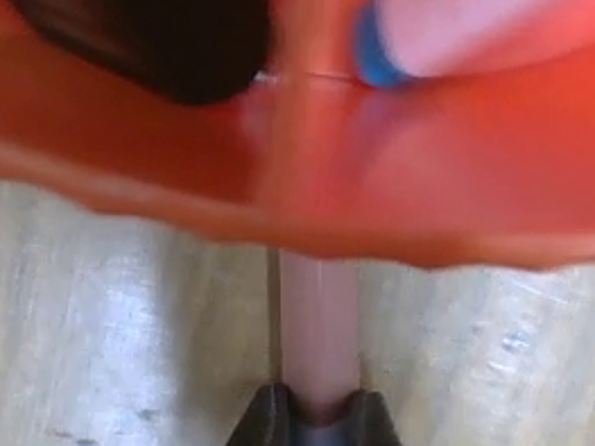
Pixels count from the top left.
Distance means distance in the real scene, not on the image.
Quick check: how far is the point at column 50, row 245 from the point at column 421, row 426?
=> About 7.0 cm apart.
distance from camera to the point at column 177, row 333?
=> Looks like 14.9 cm.
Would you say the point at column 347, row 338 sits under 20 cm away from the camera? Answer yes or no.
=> yes
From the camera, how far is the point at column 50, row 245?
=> That's 14.5 cm.
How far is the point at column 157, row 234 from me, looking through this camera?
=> The camera is 14.5 cm from the point at column 157, row 234.
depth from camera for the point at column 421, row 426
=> 15.3 cm, roughly.
